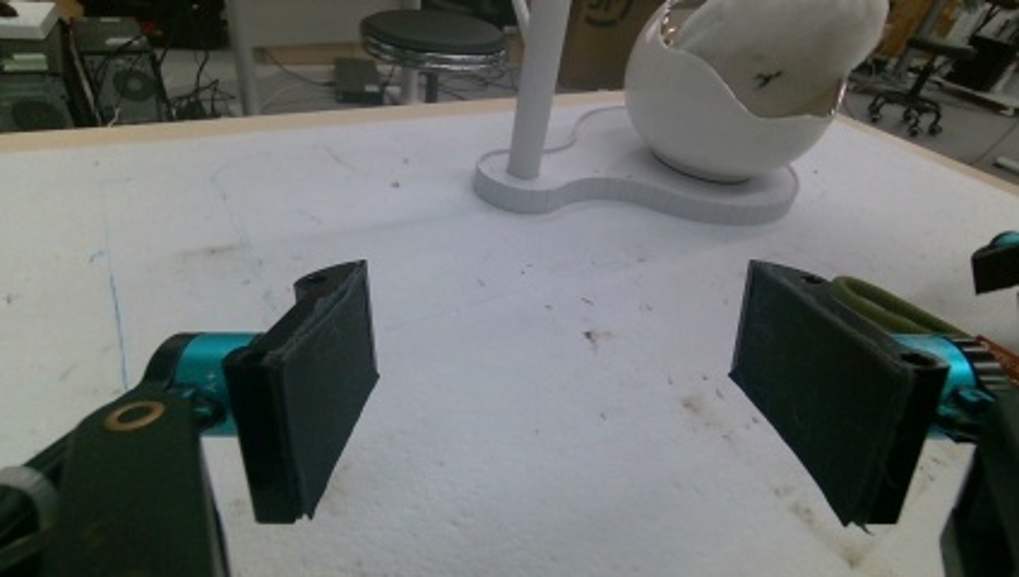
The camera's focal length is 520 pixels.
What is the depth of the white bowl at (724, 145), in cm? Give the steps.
Real span ≈ 12.1 cm
Edges: (629, 71), (808, 146)
Span in pixels = sqrt((808 - 629)^2 + (146 - 71)^2) = 194 px
Depth = focal length * real span / span in pixels = 520 * 12.1 / 194 = 32.4 cm
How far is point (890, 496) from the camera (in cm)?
7.2
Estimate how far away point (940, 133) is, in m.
2.891
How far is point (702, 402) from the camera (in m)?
0.213
